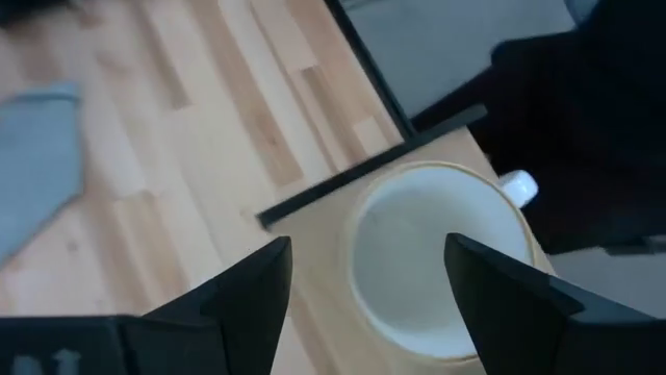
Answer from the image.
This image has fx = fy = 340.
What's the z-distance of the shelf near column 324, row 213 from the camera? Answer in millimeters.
about 271 mm

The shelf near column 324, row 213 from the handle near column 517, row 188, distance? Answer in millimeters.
about 139 mm

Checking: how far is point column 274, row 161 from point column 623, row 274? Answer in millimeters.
about 1340 mm

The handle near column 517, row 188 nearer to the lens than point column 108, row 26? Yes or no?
yes

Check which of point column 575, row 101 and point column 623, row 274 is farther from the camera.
point column 623, row 274

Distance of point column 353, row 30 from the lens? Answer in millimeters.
about 479 mm

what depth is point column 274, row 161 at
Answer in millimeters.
about 430 mm

